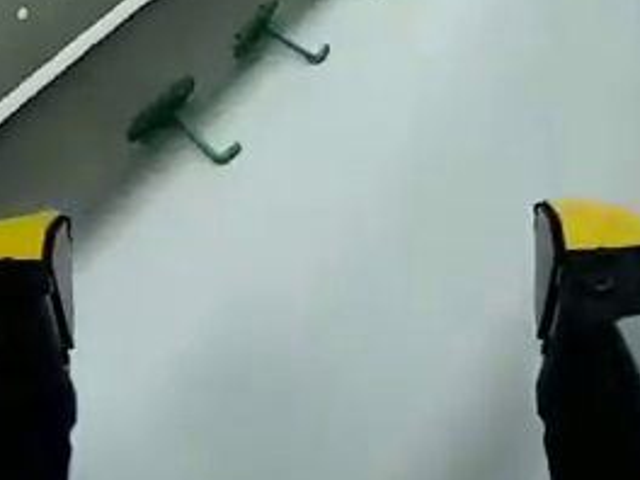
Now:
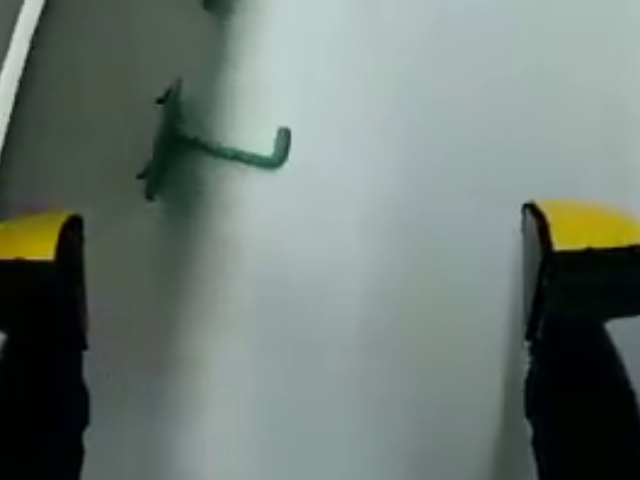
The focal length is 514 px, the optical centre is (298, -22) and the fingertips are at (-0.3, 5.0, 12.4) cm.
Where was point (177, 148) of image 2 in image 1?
[166, 122]
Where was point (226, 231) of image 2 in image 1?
[164, 183]
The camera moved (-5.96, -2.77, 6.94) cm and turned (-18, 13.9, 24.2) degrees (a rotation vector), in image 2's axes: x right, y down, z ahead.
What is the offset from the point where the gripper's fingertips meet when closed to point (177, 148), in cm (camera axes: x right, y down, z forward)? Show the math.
In image 1: (166, 122)
Lens distortion: small
With the camera's turn undone = (166, 122) rotated by (18, -13.9, -24.2) degrees = (78, 34)
Disparity in y = 34 - 148 = -114 px
Pixels from centre = 34 - (-22) = 56 px
Depth = (focal length * move down - pixels from centre * move ahead) / disparity = (514 * (-2.77) - 56 * 6.94) / (-114) = (-1423.78 - 388.64) / (-114) = -1812.42 / (-114) = 15.9 cm
Right of the camera ≈ -4.0 cm
Down from the camera ≈ 5.6 cm
From the fingertips = (right, down, depth) - fingertips = (-4.0, 5.6, 15.9) - (-0.3, 5.0, 12.4) = (-3.7, 0.6, 3.5) cm
Would the fingertips close on that exact spot? no
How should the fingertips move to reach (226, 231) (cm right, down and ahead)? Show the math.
In image 1: (164, 183)
Lens distortion: large, but it mostly cancels out here
With the camera's turn undone = (164, 183) rotated by (18, -13.9, -24.2) degrees = (106, 85)
Disparity in y = 85 - 231 = -146 px
Pixels from centre = 85 - (-22) = 107 px
Depth = (focal length * move down - pixels from centre * move ahead) / disparity = (514 * (-2.77) - 107 * 6.94) / (-146) = (-1423.78 - 742.58) / (-146) = -2166.36 / (-146) = 14.8 cm
Right of the camera ≈ -2.3 cm
Down from the camera ≈ 8.1 cm
From the fingertips = (right, down, depth) - fingertips = (-2.3, 8.1, 14.8) - (-0.3, 5.0, 12.4) = (-2.0, 3.1, 2.4) cm
Would the fingertips close on that exact spot? no
